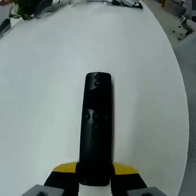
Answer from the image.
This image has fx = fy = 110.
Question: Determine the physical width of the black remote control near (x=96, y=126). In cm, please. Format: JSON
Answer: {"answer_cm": 3.6}

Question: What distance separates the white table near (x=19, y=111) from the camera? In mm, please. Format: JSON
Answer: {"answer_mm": 148}

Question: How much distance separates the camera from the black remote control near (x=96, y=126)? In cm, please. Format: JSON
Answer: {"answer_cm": 11.5}

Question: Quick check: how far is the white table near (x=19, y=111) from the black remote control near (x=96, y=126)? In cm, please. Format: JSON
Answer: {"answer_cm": 13.5}

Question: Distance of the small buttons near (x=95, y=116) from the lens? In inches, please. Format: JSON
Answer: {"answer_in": 4.6}

